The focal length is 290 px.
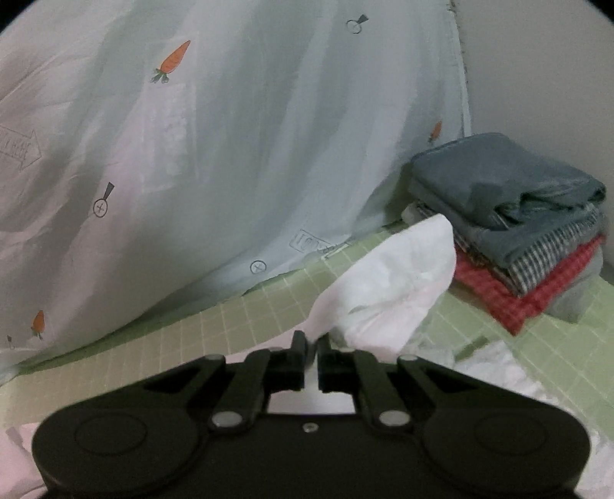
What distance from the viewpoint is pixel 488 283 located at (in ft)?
0.954

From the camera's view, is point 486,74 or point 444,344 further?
point 486,74

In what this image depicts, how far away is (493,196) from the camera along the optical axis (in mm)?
270

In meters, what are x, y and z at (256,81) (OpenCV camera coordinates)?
(-0.067, -0.219, 0.285)

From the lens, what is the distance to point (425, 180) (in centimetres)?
37.7

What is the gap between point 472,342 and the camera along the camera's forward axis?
0.276m

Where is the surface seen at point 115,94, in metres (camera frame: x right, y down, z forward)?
(-0.244, -0.211, 0.241)

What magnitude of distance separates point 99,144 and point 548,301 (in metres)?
0.578

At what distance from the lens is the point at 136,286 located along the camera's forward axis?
1.216 ft

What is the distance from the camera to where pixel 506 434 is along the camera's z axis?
0.136 feet

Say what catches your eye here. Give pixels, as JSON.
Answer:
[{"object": "white garment", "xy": [392, 284]}]

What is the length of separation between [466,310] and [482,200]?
0.444 ft

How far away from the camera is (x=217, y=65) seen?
0.261 m

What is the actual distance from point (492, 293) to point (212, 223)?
0.354 meters

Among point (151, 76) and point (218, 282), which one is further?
point (218, 282)

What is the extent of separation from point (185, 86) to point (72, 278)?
347mm

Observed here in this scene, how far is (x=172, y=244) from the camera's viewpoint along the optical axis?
35.0cm
